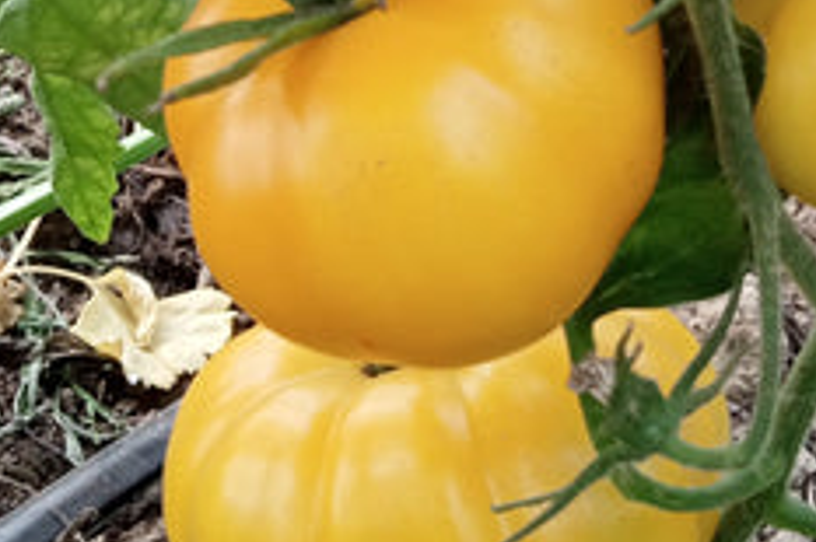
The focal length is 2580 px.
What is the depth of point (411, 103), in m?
0.367
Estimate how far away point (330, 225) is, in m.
0.367
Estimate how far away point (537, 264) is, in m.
0.370
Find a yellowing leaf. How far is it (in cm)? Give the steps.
Location: (152, 326)
Edges: (82, 309), (225, 340)
Apparent span = √((225 − 82)² + (340 − 309)²) = 146 px
Physical span ≈ 4.1 cm
Distance from the camera = focal length × physical span / apparent span = 2580 × 4.1 / 146 = 72.5 cm
